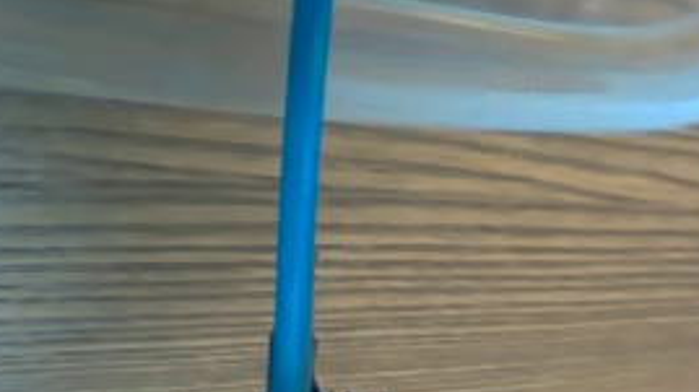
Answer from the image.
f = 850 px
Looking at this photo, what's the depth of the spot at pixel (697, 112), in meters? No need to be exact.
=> Close to 0.22 meters.
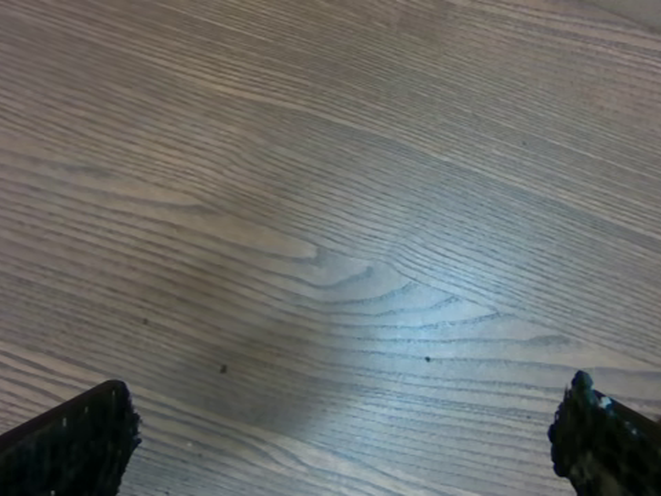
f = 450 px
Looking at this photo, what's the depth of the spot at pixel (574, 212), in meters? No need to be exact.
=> Close to 0.32 meters.
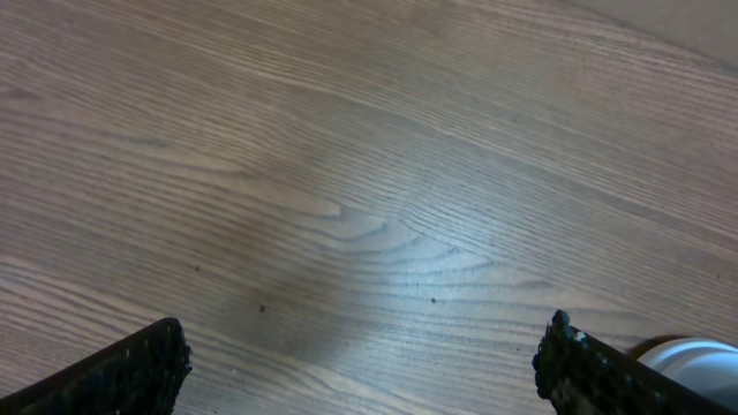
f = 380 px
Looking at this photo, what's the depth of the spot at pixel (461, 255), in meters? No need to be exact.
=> Close to 0.31 meters.
